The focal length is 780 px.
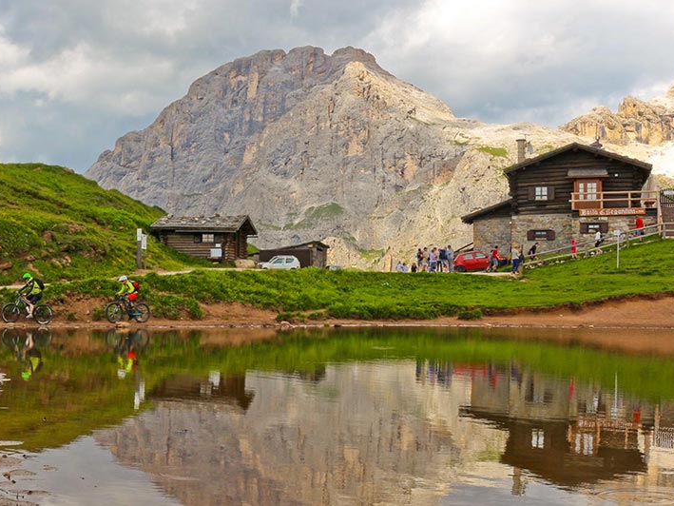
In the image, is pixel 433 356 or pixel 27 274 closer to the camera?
pixel 433 356

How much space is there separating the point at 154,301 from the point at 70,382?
2081cm

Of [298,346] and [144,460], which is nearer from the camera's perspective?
[144,460]

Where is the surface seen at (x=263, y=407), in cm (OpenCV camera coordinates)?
(-145, 306, 1546)

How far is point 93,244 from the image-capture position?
164 feet

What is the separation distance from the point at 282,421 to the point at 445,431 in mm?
2929

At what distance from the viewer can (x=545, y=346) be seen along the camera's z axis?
95.5 feet

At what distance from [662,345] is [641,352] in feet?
10.2

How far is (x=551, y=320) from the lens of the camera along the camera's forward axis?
133 feet

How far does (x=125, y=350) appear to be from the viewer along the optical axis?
25676 millimetres

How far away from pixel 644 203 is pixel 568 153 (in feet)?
24.7

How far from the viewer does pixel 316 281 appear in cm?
4783

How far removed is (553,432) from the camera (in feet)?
44.3

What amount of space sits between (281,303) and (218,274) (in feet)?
14.3

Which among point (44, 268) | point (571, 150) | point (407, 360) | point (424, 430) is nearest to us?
point (424, 430)

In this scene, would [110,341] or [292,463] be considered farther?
[110,341]

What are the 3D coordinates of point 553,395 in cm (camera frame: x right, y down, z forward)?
(488, 320, 1752)

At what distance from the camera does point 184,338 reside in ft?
102

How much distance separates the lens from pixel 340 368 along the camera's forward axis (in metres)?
22.0

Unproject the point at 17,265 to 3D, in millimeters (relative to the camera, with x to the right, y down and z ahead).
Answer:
(-17959, 723, 44086)

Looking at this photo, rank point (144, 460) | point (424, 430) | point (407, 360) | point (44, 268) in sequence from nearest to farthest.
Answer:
point (144, 460), point (424, 430), point (407, 360), point (44, 268)

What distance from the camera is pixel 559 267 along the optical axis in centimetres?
5563

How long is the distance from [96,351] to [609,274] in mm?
35433
